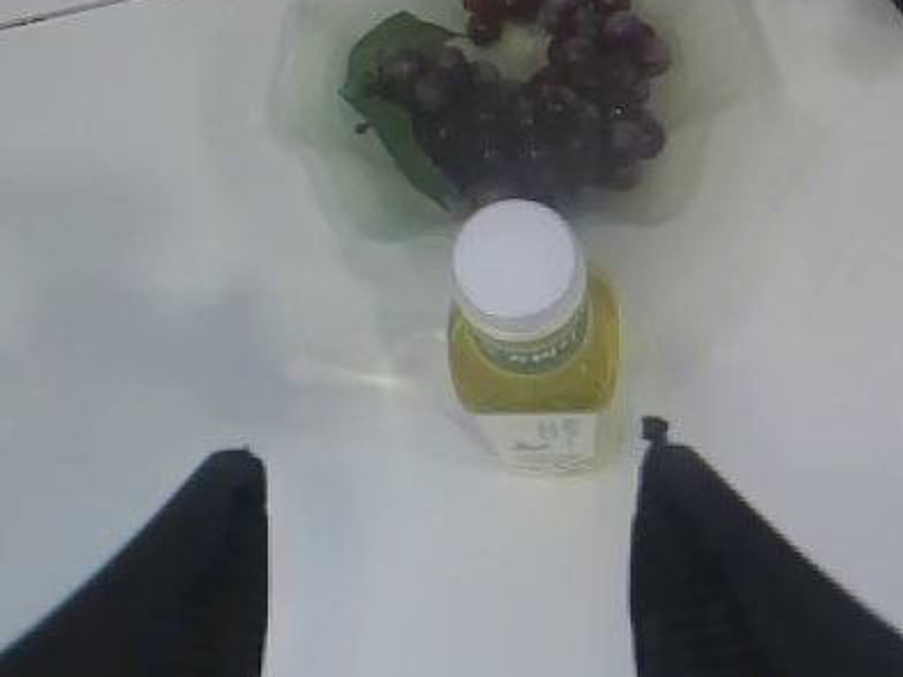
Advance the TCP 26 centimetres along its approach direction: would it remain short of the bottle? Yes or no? no
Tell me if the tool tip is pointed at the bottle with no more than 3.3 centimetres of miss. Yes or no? no
